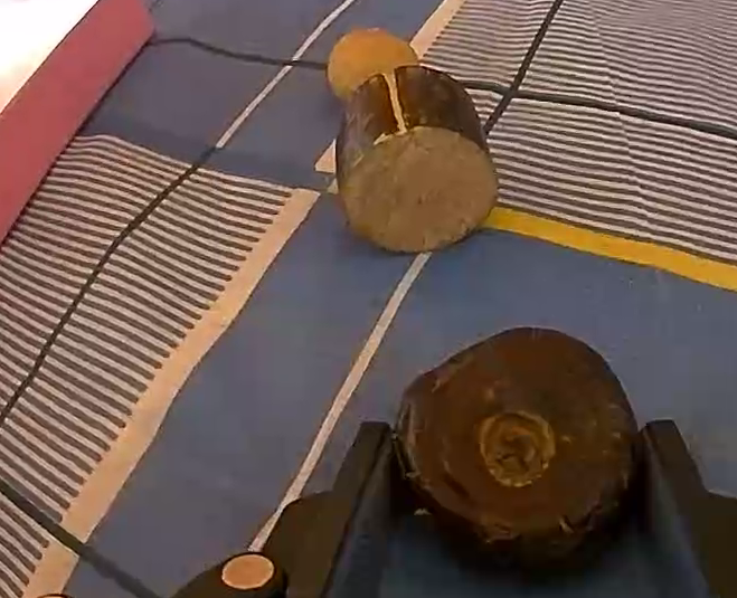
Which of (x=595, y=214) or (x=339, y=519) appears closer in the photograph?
(x=339, y=519)

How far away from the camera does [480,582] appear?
0.11 m

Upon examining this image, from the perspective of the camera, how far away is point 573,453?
0.339 feet

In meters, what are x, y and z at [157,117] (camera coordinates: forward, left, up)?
(0.215, 0.072, 0.058)

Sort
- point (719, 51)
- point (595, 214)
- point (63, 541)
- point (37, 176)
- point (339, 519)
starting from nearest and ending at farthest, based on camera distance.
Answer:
point (339, 519), point (63, 541), point (595, 214), point (719, 51), point (37, 176)

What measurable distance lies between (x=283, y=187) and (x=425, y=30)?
77 mm

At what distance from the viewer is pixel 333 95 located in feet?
0.66

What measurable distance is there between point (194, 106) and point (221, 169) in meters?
0.04

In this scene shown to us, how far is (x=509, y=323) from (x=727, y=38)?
0.12 metres

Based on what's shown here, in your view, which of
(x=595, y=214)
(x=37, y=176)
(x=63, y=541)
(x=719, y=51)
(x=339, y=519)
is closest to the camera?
(x=339, y=519)

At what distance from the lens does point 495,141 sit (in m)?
0.17

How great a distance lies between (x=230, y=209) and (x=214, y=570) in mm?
115

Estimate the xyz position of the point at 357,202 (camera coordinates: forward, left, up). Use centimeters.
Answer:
(14.5, 0.3, 2.0)

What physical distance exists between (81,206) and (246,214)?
0.06 metres

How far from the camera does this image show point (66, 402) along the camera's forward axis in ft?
0.50

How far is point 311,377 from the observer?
0.14 m

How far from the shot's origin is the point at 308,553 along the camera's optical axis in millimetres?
87

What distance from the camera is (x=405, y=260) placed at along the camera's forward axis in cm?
15.6

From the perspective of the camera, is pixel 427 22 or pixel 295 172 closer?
pixel 295 172

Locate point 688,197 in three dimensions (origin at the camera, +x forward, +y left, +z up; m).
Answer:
(0.148, -0.075, 0.024)

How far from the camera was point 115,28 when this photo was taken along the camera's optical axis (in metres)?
0.23

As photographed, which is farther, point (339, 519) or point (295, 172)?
point (295, 172)

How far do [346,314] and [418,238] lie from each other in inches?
0.92
